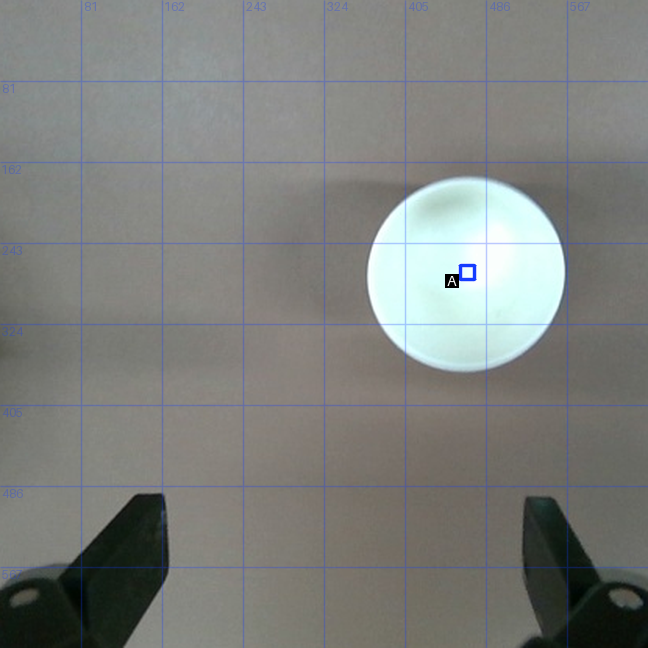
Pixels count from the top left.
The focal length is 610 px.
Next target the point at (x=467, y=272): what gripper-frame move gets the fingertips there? The move is 5.3 cm right, 6.3 cm up and 14.8 cm forward.
